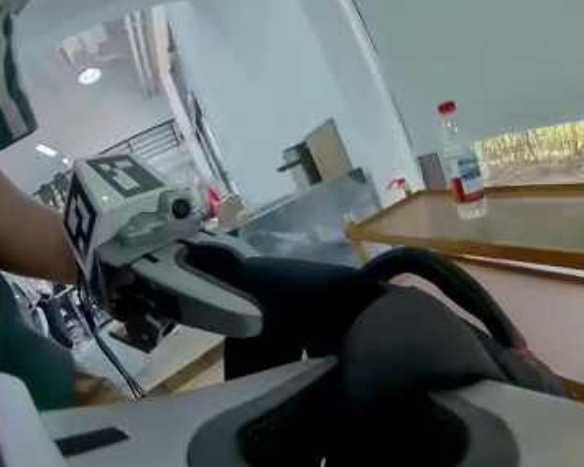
Looking at this photo, what's the depth of the spot at column 173, row 56? Roughly is fine. Use a full sentence. The camera is separated from the spot at column 173, row 56 by 533 centimeters.
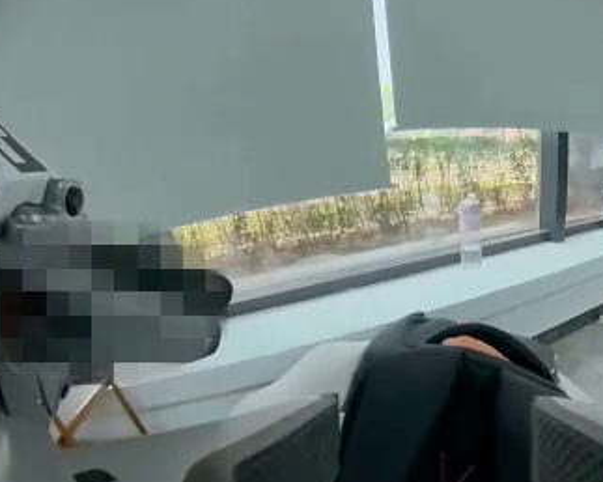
Looking at this photo, what's the depth of the spot at column 357, row 243? Roughly is fine. Use a full sentence. The camera is separated from the spot at column 357, row 243 by 128 centimeters.
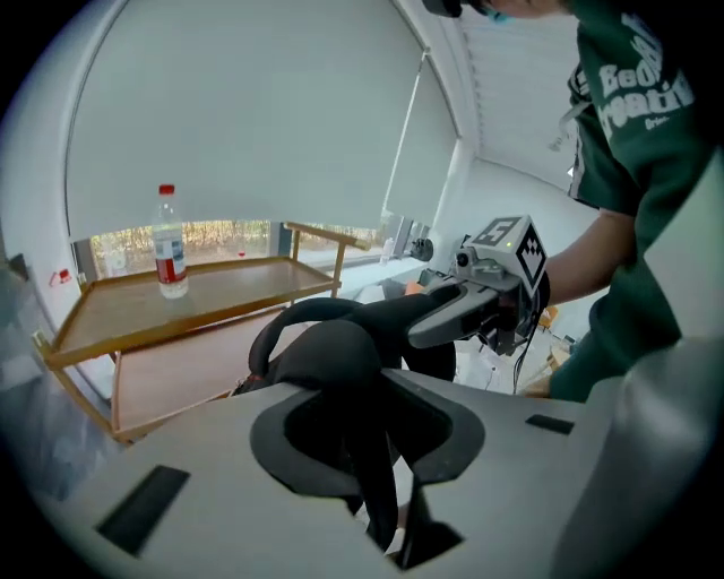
Looking at this photo, what's the depth of the two-tier wooden rack near column 227, row 288? Roughly is fine. Use a full sentence. The camera is separated from the two-tier wooden rack near column 227, row 288 by 36 centimeters.
